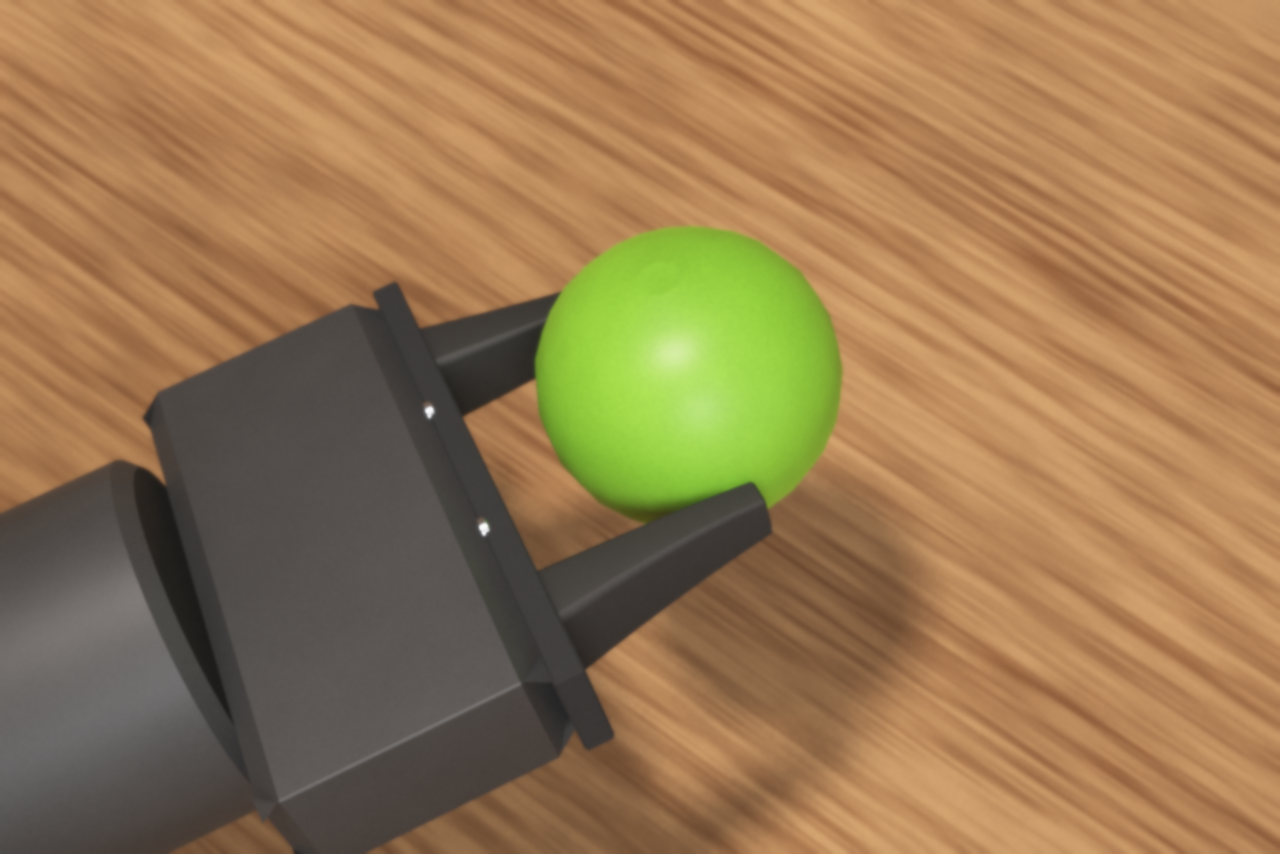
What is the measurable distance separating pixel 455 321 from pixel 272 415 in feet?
0.139

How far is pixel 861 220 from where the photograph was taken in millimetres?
465

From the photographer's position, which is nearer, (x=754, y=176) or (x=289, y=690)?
(x=289, y=690)

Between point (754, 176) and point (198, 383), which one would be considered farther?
point (754, 176)

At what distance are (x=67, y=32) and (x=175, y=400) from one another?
0.207m

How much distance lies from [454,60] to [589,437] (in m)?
0.216

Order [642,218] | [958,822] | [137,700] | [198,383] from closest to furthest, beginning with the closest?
[137,700] → [198,383] → [958,822] → [642,218]

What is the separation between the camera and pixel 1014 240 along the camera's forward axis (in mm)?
459

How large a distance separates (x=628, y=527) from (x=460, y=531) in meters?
0.137

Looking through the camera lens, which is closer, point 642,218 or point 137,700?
point 137,700

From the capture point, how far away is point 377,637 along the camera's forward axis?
11.63 inches

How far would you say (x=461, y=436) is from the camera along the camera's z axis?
325 millimetres

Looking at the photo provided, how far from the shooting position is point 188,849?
425mm

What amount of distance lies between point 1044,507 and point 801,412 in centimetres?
14.9

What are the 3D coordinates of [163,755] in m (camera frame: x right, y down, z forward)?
(-0.082, 0.057, 0.290)

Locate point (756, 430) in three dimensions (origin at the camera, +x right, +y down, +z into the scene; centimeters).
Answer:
(2.1, 0.1, 30.4)

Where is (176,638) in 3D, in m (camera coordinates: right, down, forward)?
(-0.080, 0.036, 0.289)

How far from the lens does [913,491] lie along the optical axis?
1.441 ft

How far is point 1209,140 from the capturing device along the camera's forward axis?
1.523ft

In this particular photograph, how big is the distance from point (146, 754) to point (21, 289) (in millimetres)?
230

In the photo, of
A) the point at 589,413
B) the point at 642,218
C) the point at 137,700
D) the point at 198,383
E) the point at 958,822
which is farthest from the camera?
the point at 642,218

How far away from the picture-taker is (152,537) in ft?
0.992

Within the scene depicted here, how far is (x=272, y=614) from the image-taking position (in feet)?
0.998
